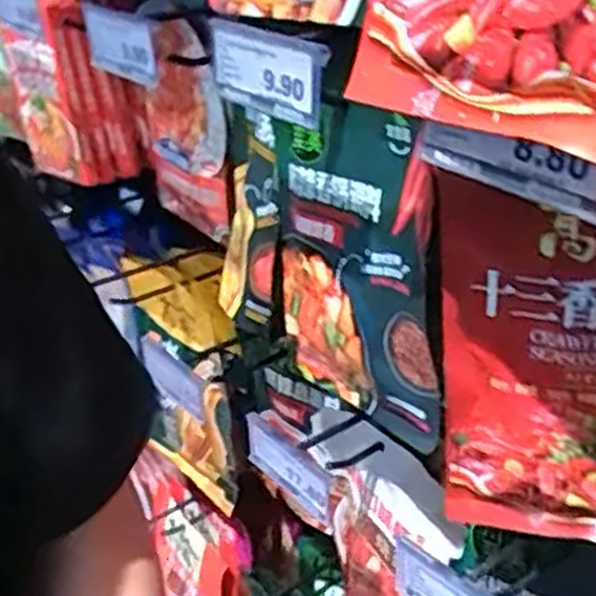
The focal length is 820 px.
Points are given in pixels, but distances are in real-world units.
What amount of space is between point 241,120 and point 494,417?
39.8cm

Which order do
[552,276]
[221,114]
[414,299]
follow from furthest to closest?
1. [221,114]
2. [414,299]
3. [552,276]

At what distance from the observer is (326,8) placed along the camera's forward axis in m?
0.473

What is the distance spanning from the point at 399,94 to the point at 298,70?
0.084 metres

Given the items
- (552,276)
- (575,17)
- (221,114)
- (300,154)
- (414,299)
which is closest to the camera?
(575,17)

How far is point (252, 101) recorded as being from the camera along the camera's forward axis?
0.483 metres

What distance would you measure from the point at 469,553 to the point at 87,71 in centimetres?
59.7

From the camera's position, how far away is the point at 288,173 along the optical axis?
1.927 feet

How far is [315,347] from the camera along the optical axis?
620 millimetres

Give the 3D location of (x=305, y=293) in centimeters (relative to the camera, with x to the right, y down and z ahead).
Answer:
(0.6, -0.3, 60.6)

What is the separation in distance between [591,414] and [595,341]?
46mm

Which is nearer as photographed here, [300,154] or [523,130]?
[523,130]

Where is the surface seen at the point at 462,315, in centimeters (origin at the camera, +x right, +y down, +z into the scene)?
(9.7, 1.0, 48.6)

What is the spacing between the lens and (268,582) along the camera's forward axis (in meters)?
0.981

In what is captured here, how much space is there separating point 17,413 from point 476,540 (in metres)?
0.442

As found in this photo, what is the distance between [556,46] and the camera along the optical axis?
12.10 inches

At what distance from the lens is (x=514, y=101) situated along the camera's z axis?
0.332 meters

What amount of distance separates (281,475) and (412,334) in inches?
7.14

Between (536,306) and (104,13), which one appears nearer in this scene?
(536,306)

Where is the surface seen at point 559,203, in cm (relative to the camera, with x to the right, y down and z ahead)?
(10.6, -3.8, 33.5)

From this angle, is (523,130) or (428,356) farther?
(428,356)

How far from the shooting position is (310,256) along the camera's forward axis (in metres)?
0.584

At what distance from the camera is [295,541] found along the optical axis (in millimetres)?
1089
